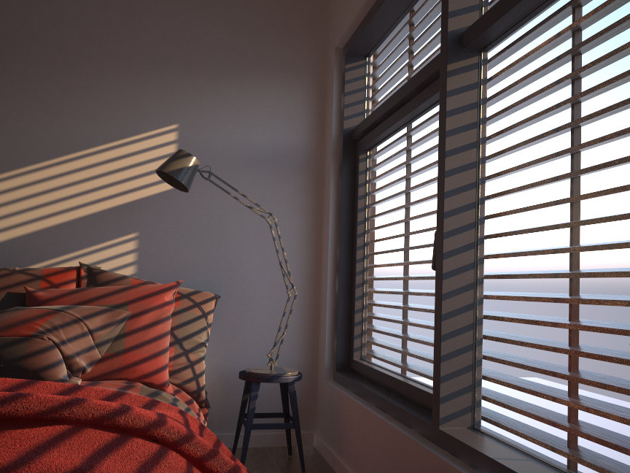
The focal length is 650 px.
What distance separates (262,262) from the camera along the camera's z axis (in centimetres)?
383

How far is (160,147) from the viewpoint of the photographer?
148 inches

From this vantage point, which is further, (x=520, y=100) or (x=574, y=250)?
(x=520, y=100)

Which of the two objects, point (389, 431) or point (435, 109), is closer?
point (389, 431)

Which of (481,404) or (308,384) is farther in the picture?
(308,384)

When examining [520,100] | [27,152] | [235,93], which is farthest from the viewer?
[235,93]

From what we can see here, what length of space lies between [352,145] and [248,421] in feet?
5.37

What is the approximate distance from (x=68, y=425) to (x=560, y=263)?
1391 millimetres

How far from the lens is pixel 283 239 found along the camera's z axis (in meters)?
3.87

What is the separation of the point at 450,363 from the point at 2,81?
2905 millimetres

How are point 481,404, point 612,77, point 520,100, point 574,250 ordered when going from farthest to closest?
point 481,404 → point 520,100 → point 574,250 → point 612,77

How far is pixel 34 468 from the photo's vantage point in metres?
1.48

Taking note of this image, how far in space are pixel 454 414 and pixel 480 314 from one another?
0.35 m

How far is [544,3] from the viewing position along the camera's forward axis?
6.27 feet

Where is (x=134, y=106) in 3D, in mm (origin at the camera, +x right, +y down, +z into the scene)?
(-1038, -748, 3744)

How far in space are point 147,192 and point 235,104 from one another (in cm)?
74

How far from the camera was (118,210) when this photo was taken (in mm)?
3686

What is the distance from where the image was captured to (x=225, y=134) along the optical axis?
3.84 metres

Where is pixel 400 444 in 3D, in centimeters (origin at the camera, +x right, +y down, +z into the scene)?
(32, 78, 240)

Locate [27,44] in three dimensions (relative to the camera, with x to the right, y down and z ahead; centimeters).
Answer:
(-161, -107, 365)

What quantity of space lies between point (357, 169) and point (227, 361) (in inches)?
52.8

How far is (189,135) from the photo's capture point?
3.80 metres

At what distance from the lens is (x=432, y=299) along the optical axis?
8.59 ft
